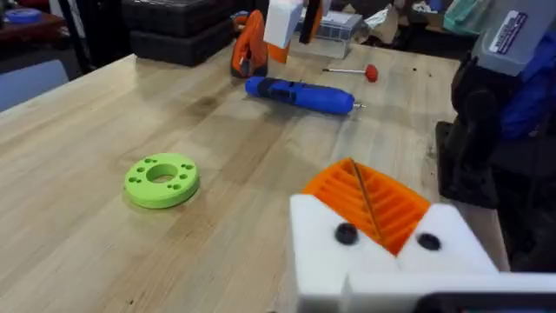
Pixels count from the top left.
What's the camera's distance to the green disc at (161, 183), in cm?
38.4 centimeters
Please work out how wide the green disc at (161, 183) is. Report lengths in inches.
3.4 inches
